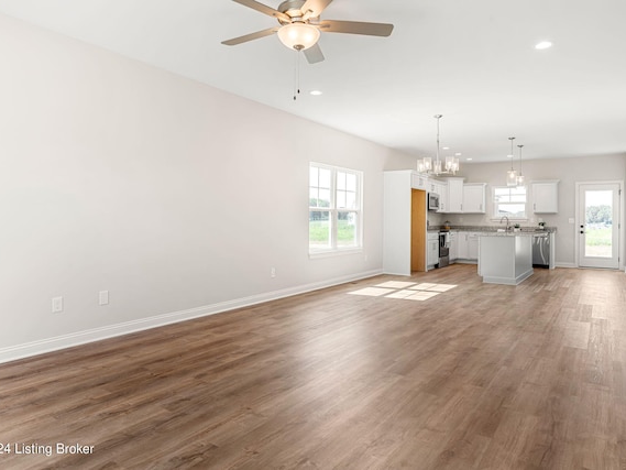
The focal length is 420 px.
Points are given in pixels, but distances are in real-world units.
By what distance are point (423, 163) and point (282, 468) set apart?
5.24 meters

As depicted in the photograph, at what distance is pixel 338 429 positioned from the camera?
2265mm

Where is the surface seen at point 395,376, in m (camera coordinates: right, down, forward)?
(0.60, 1.03, 3.03)

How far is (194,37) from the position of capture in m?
3.81

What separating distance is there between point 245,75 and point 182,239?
6.55 feet

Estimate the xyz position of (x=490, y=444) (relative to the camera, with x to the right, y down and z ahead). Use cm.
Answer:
(89, 105, 209)

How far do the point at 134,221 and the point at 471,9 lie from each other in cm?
363

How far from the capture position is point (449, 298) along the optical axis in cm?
608

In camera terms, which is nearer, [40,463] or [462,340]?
[40,463]

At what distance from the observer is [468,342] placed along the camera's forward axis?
12.7 ft

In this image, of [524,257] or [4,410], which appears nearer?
[4,410]

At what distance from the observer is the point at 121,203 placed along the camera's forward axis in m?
4.24

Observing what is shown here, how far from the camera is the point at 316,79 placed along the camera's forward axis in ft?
15.9

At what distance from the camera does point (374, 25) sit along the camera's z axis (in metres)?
2.73

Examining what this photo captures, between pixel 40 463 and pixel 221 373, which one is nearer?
pixel 40 463

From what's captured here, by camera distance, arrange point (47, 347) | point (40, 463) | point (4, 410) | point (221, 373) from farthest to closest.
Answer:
point (47, 347), point (221, 373), point (4, 410), point (40, 463)

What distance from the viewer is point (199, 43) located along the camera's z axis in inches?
155

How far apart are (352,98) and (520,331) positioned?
3.46m

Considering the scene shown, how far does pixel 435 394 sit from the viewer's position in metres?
2.72

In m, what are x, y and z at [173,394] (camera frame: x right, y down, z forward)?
(-0.91, 1.04, 2.76)

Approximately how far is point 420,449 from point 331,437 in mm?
453

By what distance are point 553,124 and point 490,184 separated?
4417 mm

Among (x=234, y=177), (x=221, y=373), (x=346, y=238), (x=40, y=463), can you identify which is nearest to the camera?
(x=40, y=463)
